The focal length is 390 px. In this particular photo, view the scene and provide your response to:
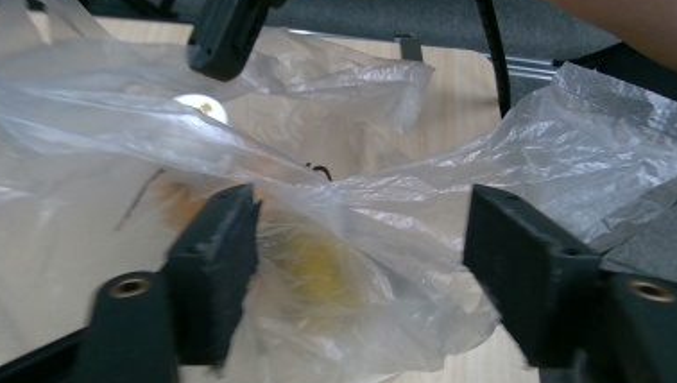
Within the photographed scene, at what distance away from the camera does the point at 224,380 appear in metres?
0.252

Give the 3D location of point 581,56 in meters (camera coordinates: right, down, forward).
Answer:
(0.838, -0.468, 1.353)

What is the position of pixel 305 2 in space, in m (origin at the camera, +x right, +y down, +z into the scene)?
(-0.117, -0.666, 1.357)

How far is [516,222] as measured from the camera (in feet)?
0.263

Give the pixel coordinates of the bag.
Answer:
(334,242)

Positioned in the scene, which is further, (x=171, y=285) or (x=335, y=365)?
(x=335, y=365)

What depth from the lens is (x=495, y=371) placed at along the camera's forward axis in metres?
0.264

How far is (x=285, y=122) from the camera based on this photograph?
1.053 ft

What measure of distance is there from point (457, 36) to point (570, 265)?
141.5 centimetres

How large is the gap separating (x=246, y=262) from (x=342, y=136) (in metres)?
0.254

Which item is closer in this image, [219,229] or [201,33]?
[219,229]

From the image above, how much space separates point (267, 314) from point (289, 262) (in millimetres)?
38

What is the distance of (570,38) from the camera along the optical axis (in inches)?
54.98

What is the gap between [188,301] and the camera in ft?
0.226

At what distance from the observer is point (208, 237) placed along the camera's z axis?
0.238 feet

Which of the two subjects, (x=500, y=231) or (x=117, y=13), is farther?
(x=117, y=13)

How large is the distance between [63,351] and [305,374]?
8.57 inches

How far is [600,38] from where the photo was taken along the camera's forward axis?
140.1 centimetres
